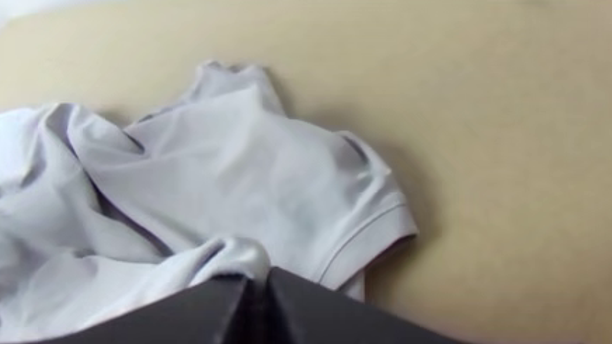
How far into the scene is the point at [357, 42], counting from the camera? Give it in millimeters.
437 mm
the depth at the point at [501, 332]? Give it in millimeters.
239 mm
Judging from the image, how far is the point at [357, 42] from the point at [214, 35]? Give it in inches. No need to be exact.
7 in
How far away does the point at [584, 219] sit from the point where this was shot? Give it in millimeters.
266 mm
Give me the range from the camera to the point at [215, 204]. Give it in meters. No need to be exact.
0.33 m
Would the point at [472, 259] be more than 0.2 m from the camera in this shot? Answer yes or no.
Yes
